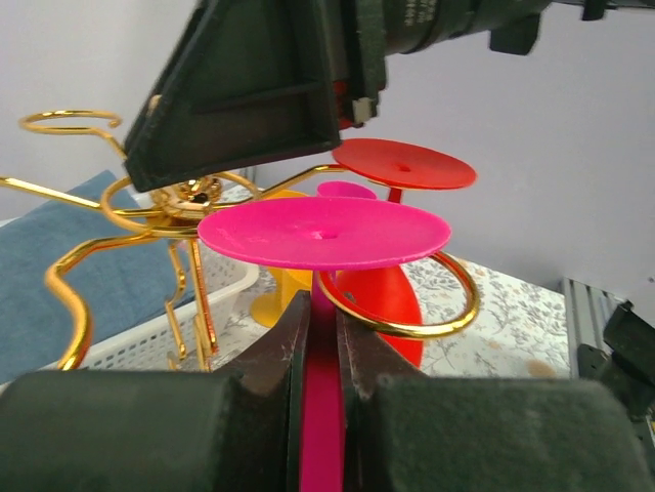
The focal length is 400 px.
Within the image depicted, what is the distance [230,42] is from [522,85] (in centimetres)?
67.8

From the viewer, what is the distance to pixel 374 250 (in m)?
0.109

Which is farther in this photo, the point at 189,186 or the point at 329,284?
the point at 189,186

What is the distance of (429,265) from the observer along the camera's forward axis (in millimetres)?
738

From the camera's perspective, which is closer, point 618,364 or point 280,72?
point 280,72

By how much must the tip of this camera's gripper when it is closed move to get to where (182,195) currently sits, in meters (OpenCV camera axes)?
(-0.057, -0.042, 0.014)

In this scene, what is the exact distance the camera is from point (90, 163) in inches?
23.57

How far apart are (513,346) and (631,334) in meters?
0.162

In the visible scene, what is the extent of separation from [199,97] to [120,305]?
1.222 ft

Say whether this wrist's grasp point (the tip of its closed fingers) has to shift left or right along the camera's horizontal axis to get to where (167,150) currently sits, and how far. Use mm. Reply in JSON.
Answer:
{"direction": "left", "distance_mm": 56}

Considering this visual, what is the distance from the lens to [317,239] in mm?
125

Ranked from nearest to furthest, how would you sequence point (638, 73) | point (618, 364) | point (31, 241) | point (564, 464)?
point (564, 464) → point (31, 241) → point (618, 364) → point (638, 73)

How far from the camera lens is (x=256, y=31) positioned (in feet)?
0.451

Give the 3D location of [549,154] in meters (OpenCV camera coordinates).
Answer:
(0.387, -0.171, 0.697)

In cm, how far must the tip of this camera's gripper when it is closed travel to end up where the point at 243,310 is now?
42.7

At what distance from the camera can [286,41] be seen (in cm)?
14.2

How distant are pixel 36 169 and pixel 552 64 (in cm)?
78.9

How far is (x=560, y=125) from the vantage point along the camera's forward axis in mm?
671

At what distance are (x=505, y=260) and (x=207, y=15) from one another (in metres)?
0.793

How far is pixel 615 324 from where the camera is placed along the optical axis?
1.488 feet

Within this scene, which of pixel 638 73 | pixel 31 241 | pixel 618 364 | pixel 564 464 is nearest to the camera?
pixel 564 464

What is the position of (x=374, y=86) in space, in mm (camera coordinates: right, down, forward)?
(17, -62, 150)

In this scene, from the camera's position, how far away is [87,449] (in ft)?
0.101

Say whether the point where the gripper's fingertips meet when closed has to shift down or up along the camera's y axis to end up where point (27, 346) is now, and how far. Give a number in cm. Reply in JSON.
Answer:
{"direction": "down", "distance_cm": 7.6}

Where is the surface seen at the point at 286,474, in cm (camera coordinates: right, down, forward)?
(-0.8, 3.9, 6.9)

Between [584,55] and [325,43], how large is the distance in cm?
66.8

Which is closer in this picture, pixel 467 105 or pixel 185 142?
pixel 185 142
